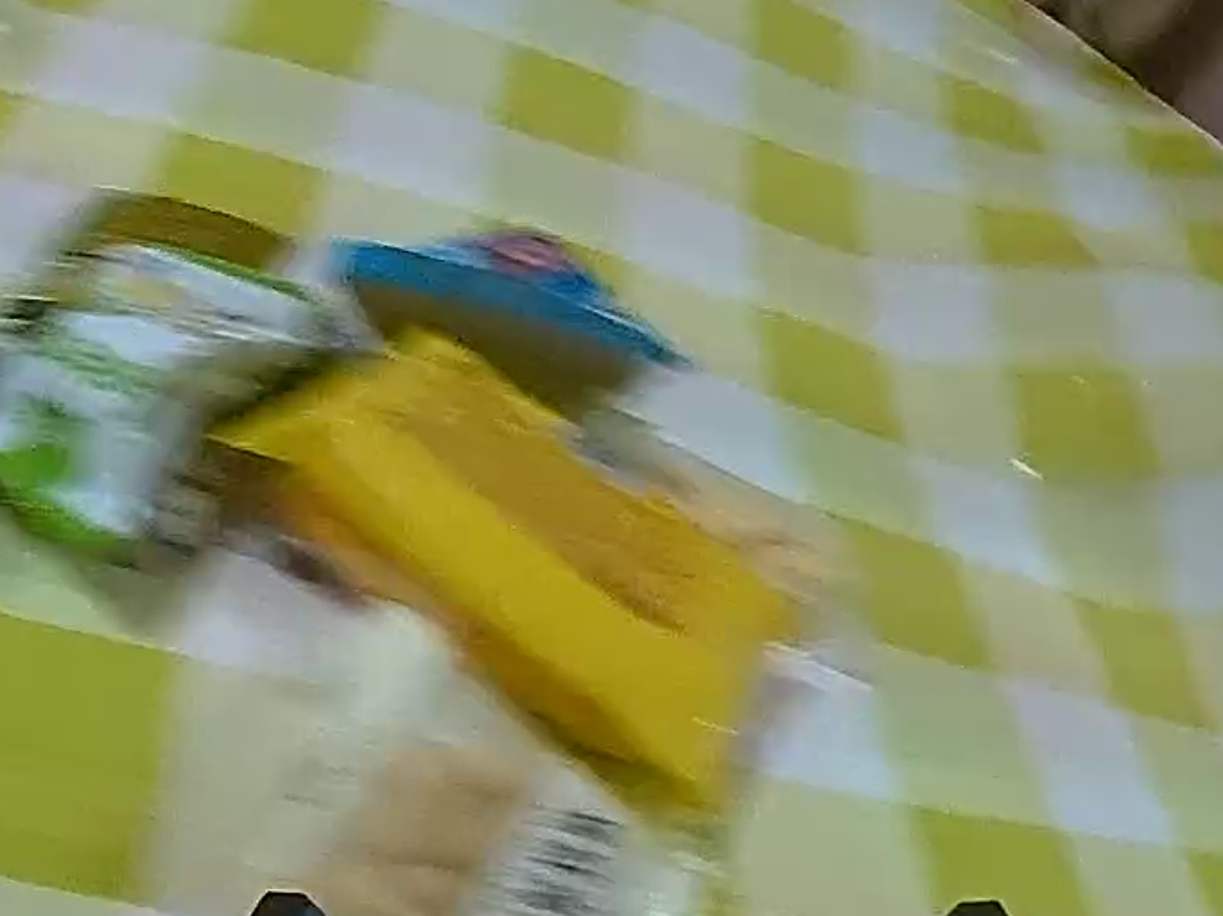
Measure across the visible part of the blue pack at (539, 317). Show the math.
Actual size: about 7.5 cm
Edge pixels: (364, 242), (664, 370)
Size in pixels = sqrt((664 - 364)^2 + (370 - 242)^2) = 326 px
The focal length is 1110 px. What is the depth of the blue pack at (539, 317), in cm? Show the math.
Distance = focal length * actual size / size in pixels = 1110 * 7.5 / 326 = 25.5 cm
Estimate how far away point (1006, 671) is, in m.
0.324
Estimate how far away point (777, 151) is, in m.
0.460
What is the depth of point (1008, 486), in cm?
40.6
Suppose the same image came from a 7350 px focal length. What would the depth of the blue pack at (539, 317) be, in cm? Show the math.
Distance = focal length * actual size / size in pixels = 7350 * 7.5 / 326 = 169.1 cm
